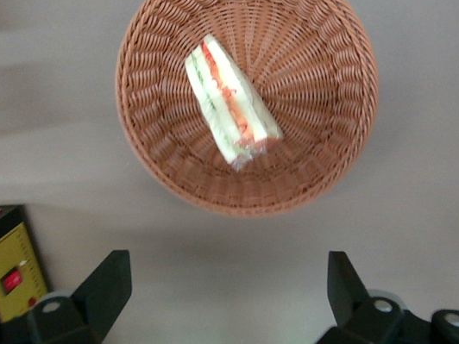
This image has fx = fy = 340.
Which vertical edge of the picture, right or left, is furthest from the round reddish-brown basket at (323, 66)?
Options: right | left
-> left
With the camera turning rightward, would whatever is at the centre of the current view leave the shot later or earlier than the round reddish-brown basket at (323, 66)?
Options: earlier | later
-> earlier
